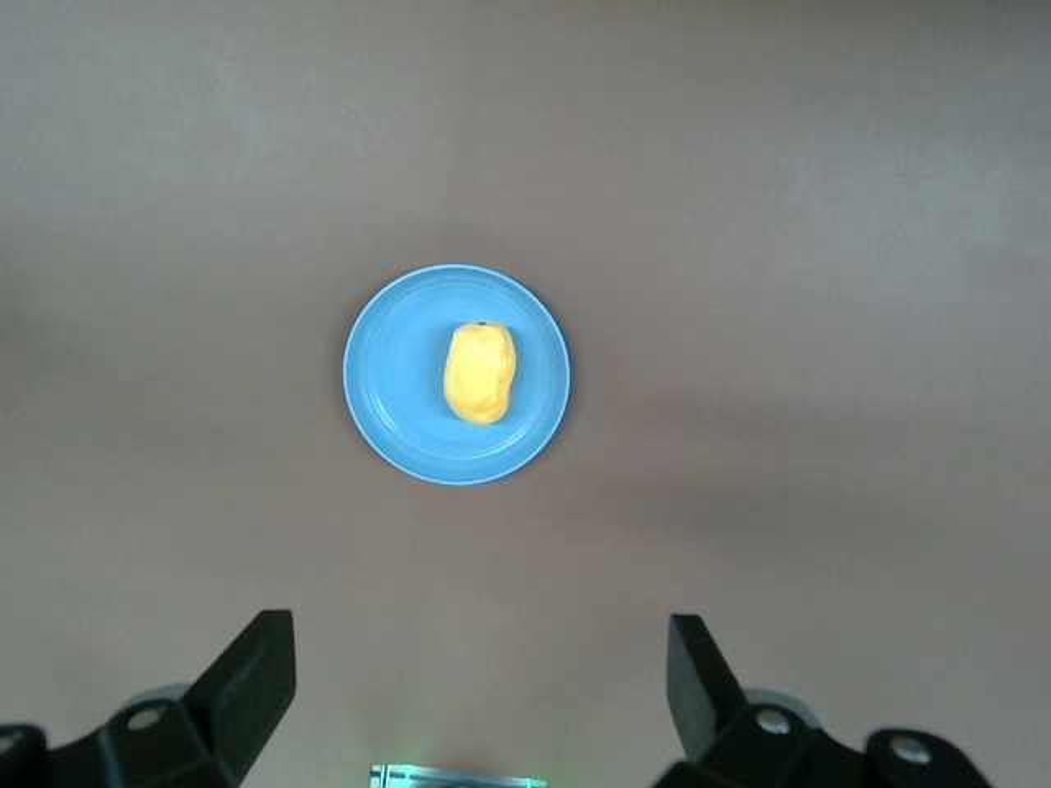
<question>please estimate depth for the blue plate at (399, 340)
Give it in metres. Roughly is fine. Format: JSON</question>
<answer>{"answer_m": 0.57}</answer>
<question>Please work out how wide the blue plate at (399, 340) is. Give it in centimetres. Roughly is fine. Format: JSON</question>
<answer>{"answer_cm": 20}</answer>
